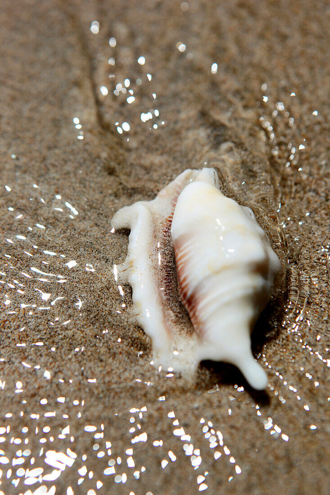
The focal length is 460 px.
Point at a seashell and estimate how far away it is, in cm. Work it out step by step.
Position in the image: (202, 273)
Edges: (176, 178), (253, 386)
Span in the image = sqrt((253 - 176)^2 + (386 - 178)^2) = 222 px
Physical span: about 5.5 cm
Depth = focal length * physical span / span in the image = 460 * 5.5 / 222 = 11.4 cm
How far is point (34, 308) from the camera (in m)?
0.122
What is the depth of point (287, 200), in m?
0.140
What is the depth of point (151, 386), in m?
0.113
